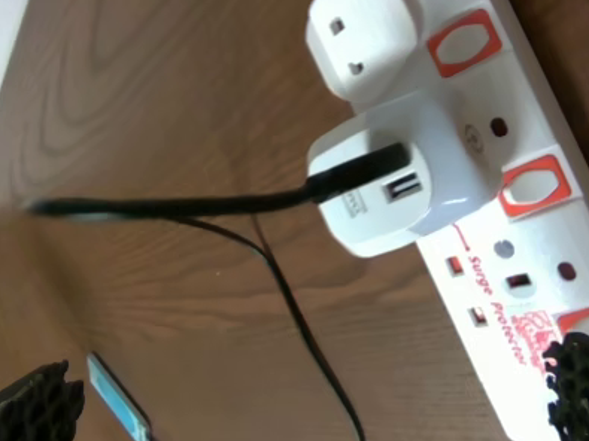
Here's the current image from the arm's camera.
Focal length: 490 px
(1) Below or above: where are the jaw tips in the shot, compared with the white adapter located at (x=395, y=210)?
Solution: The jaw tips appear below the white adapter located at (x=395, y=210) in the shot.
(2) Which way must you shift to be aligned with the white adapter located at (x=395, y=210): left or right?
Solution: Measured against the claw, the white adapter located at (x=395, y=210) lies right.
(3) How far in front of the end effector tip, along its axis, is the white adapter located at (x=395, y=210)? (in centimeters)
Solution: Along where the gripper points, the separation between its tips and the white adapter located at (x=395, y=210) is 7.6 cm.
